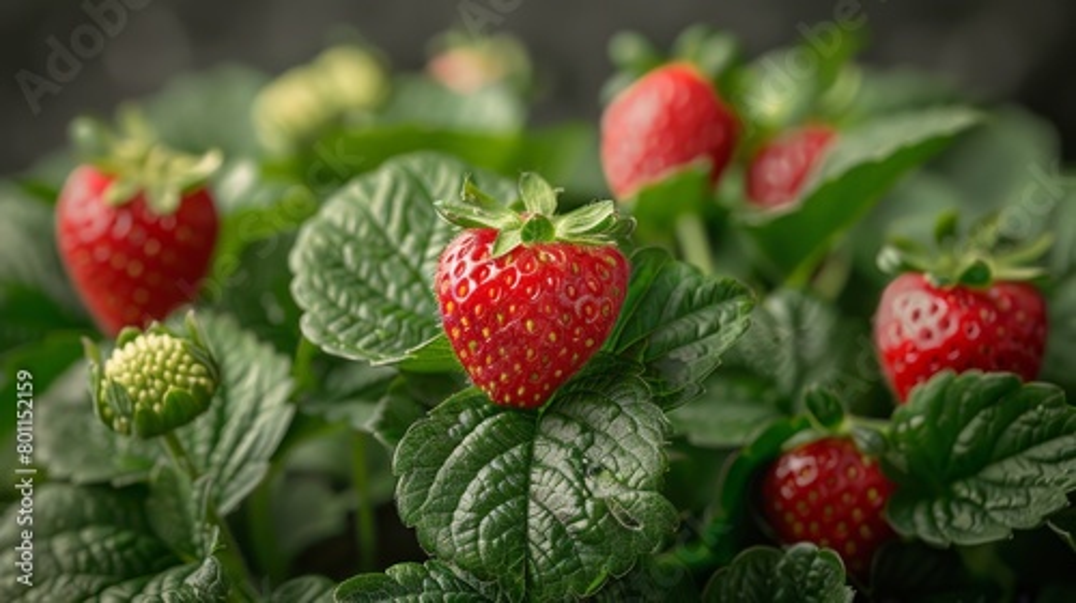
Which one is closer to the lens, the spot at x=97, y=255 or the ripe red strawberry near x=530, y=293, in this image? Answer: ripe red strawberry near x=530, y=293
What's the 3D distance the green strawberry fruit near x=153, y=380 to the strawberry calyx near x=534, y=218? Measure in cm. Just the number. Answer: 8.0
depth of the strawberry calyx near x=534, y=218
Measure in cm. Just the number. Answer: 36.2
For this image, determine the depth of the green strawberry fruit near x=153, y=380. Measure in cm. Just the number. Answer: 38.7
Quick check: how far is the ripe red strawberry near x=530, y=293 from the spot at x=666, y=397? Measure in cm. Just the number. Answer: 3.2
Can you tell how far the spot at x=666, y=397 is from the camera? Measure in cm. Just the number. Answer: 37.3
